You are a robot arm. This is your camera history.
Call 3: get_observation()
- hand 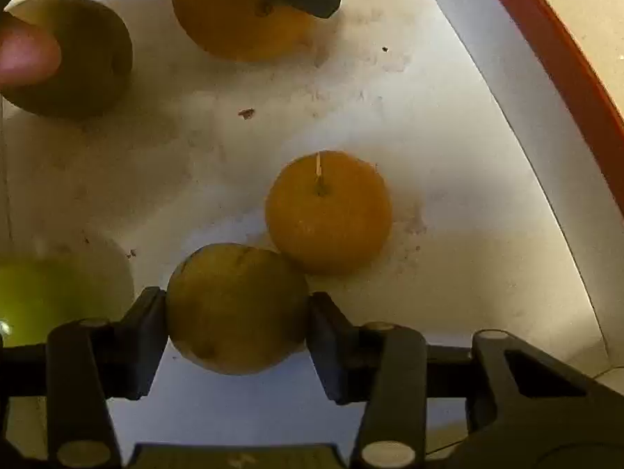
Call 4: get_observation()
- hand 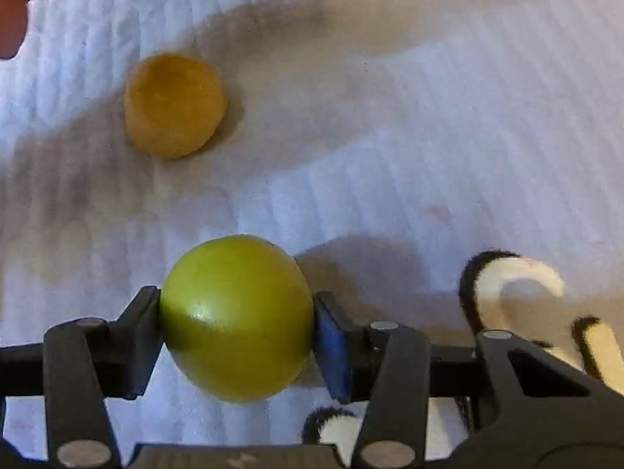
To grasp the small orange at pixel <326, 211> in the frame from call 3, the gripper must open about 4.3cm.
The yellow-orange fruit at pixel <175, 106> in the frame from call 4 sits 21.4cm from the camera.
